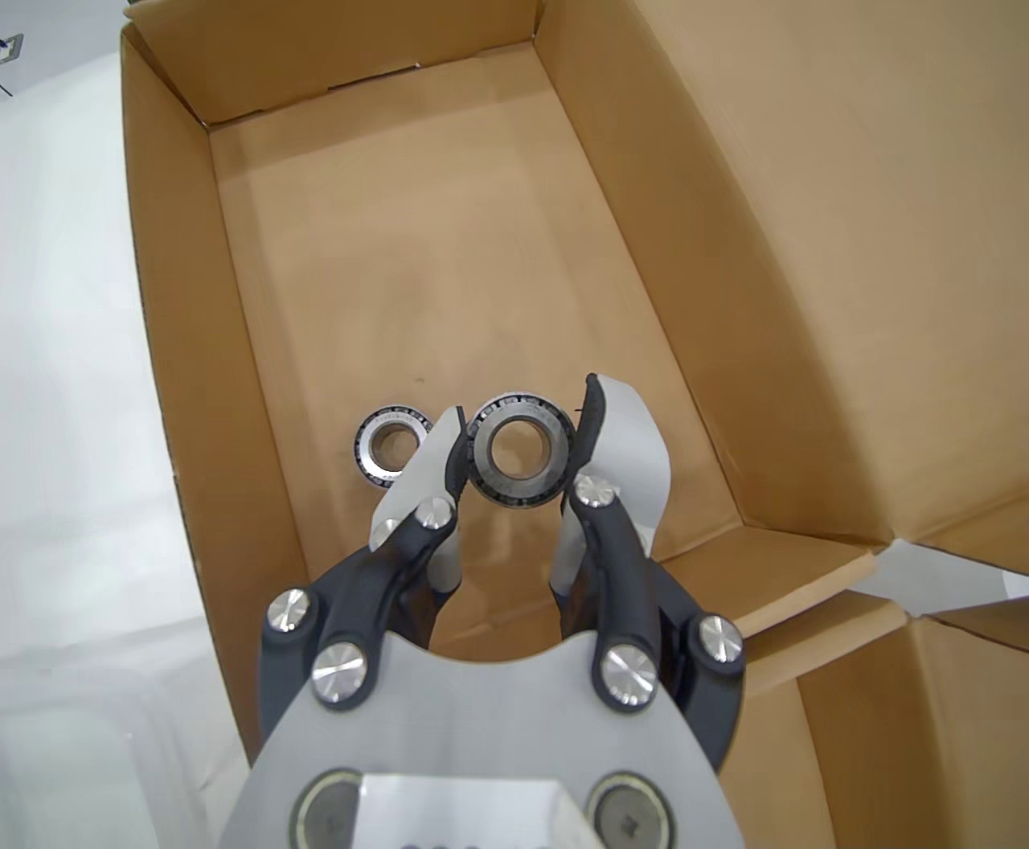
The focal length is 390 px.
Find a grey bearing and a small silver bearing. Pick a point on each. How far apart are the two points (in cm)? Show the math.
Grey bearing: at (534, 490), depth ≈ 12.2 cm
Small silver bearing: at (383, 423), depth ≈ 16.9 cm
Difference across the image ≈ 6.5 cm
Depth difference = 16.9 − 12.2 = 4.7 cm
Total distance = √(difference across the image² + depth difference²) = √(6.5² + 4.7²) = 8.0 cm
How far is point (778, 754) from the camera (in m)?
0.16
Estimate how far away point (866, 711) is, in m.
0.12
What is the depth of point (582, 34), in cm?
18.0
